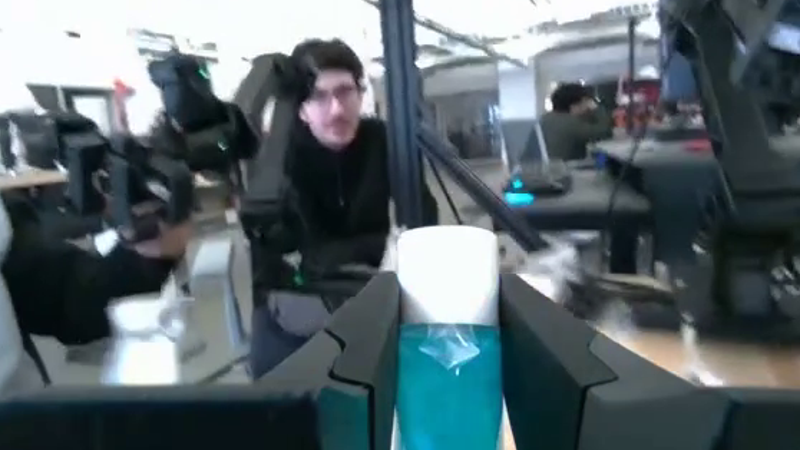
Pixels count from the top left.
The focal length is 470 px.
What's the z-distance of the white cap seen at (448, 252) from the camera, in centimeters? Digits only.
9.3
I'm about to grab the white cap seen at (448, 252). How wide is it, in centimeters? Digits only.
2.1
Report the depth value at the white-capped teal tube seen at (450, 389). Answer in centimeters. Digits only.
8.6
